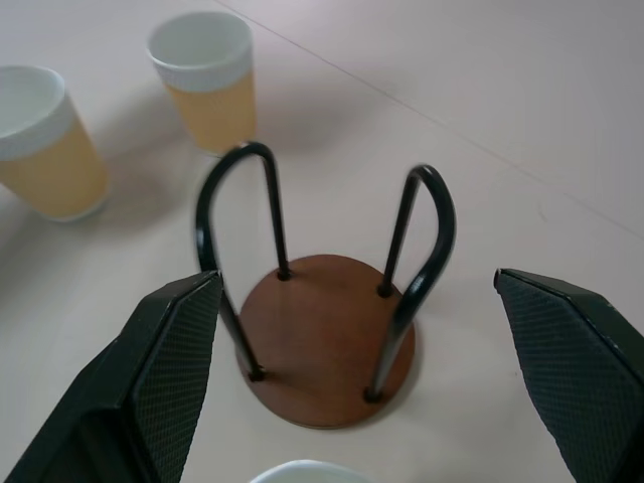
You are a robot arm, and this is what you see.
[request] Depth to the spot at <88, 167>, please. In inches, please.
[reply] 10.4
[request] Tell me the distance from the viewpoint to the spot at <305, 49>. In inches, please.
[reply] 15.3
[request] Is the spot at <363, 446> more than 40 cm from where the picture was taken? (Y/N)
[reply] N
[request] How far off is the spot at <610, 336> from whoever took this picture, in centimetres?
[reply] 6.6
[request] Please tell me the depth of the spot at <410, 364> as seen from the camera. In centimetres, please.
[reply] 21.6
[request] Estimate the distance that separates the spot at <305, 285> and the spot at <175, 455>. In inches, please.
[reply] 6.9
